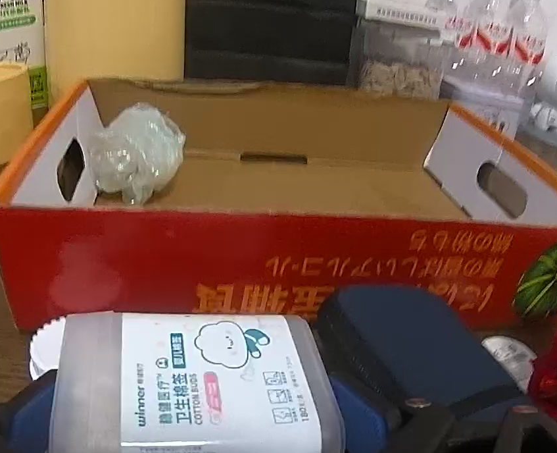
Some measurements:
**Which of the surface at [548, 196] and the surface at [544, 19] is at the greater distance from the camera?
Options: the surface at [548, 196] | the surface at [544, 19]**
the surface at [544, 19]

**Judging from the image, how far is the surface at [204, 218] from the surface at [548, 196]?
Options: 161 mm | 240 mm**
240 mm

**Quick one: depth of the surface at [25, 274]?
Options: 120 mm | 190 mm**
190 mm

